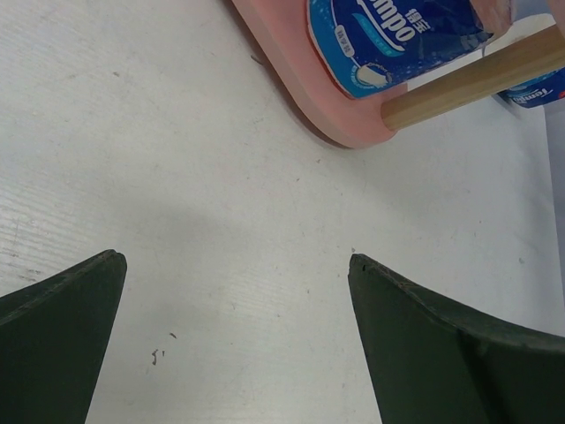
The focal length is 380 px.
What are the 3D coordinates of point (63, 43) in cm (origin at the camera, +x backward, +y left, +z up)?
(-21.2, 12.8, 9.9)

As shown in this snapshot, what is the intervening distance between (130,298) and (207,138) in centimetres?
12.1

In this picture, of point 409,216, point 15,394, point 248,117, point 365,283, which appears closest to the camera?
point 15,394

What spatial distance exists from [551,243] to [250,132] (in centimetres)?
67.2

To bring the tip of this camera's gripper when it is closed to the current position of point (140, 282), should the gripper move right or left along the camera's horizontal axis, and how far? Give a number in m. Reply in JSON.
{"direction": "left", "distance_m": 0.065}

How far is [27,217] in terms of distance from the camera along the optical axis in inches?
7.29

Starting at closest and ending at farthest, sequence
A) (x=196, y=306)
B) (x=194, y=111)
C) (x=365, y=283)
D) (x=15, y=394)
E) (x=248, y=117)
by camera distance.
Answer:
(x=15, y=394) < (x=365, y=283) < (x=196, y=306) < (x=194, y=111) < (x=248, y=117)

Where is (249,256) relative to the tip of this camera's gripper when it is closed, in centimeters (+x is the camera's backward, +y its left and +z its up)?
(-12.7, 0.5, -1.3)

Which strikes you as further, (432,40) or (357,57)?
(357,57)

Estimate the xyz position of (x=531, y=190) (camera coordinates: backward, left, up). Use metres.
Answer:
(-0.705, -0.434, 0.037)

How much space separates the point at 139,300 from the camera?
0.708 ft

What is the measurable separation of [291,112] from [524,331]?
0.278 meters

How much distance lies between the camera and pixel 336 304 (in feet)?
1.070

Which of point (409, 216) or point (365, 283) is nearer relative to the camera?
point (365, 283)

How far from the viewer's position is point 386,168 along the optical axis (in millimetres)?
413

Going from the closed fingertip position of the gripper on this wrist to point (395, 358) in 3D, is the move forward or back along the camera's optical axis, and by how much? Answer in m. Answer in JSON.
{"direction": "back", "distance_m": 0.043}

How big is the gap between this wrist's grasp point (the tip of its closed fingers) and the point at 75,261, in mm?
105

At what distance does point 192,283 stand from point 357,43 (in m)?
0.214

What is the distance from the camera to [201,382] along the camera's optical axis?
0.764 feet

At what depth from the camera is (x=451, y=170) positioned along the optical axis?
515mm

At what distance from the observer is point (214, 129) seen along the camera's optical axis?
0.274 m

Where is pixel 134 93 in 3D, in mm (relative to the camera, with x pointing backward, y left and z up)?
(-237, 95, 76)

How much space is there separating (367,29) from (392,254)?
8.32 inches

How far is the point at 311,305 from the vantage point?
306 mm

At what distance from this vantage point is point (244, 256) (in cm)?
27.2

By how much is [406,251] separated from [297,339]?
0.177 m

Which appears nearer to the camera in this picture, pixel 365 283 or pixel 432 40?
pixel 365 283
